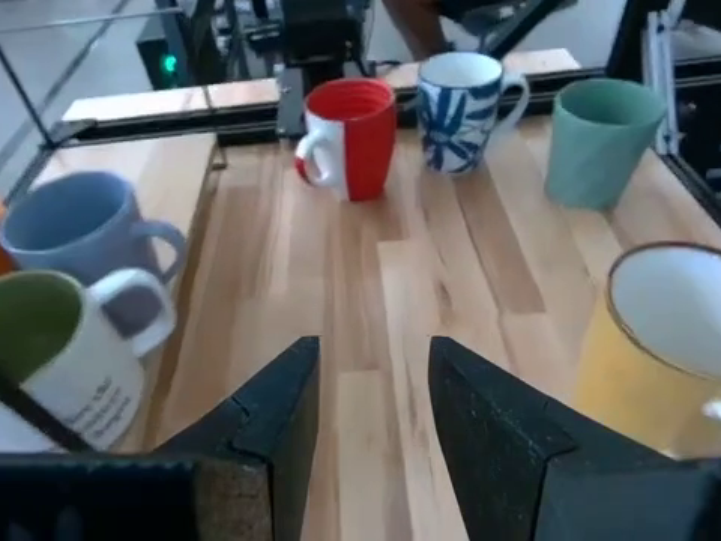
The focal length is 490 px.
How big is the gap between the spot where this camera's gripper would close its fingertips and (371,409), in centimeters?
26.0

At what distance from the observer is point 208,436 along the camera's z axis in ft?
0.204

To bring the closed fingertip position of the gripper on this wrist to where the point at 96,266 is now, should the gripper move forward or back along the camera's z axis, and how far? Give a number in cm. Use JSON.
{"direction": "forward", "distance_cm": 19.9}

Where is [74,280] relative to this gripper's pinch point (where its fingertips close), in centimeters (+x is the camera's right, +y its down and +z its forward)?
(-17.4, -1.4, 16.9)

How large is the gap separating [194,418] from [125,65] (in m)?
3.264

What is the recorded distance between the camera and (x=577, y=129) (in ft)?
1.419

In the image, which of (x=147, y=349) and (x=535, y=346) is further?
(x=535, y=346)

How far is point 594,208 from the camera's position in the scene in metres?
0.490

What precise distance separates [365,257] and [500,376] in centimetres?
38.3

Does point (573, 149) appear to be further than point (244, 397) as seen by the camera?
Yes

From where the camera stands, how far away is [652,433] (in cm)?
28.5

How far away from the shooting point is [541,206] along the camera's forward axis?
0.501 metres

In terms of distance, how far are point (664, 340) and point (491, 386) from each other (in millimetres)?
279

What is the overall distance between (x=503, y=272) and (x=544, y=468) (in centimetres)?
39.6

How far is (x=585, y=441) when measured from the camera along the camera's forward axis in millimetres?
64

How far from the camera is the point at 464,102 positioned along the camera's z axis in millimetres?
474

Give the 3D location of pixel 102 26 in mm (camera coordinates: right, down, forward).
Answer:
(-1889, -1790, 3464)

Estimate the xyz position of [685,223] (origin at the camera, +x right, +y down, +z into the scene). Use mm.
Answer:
(305, -44, 469)

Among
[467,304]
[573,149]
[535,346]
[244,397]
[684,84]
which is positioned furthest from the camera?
[684,84]

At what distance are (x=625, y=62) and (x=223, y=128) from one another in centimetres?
49.1

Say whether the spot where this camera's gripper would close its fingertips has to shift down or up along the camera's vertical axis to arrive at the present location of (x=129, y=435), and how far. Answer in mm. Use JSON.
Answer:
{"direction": "down", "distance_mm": 86}

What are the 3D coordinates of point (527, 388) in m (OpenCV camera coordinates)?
(0.027, 0.019, 0.081)

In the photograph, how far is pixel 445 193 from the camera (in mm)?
525

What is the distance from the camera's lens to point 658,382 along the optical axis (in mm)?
250

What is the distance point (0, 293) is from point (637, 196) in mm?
550

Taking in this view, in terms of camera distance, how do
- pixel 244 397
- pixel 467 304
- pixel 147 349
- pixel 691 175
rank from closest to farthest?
pixel 244 397, pixel 147 349, pixel 467 304, pixel 691 175

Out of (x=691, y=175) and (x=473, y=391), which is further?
(x=691, y=175)
